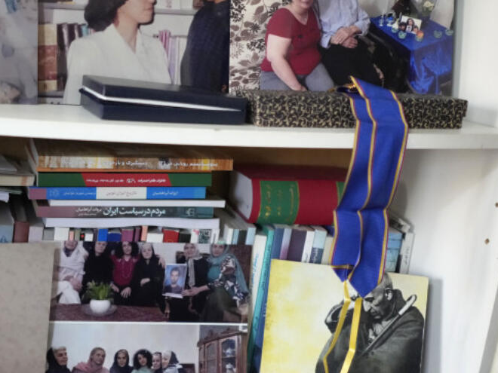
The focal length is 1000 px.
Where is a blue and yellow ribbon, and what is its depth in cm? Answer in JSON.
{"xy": [364, 218], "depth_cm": 105.1}
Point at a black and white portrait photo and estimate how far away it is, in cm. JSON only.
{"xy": [313, 343], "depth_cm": 116.5}
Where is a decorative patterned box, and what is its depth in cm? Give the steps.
Location: (342, 111)
Edges: (235, 93), (464, 111)
Size in the image = √((464 − 235)² + (111 − 93)²) = 230 px
Physical size ≈ 23.6 cm
Depth = focal length × physical size / size in the image = 1000 × 23.6 / 230 = 102.6 cm
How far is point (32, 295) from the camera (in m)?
1.088
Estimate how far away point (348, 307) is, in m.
1.146
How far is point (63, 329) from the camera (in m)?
1.113
